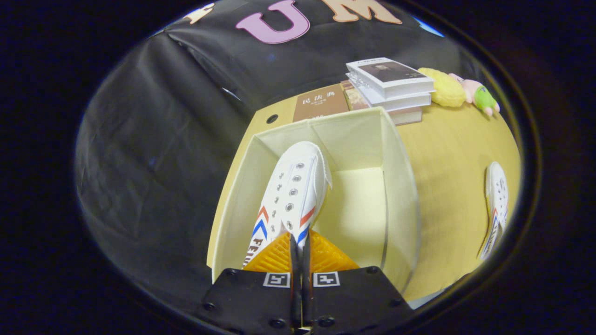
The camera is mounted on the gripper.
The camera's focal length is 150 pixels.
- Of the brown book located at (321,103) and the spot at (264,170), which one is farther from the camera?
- The brown book located at (321,103)
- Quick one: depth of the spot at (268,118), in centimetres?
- 58.3 centimetres
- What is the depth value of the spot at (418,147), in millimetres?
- 259 millimetres
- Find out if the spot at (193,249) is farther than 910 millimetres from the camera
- No
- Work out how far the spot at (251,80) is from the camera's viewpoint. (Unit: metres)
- 0.656 metres
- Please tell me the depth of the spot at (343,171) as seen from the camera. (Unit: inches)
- 11.7 inches
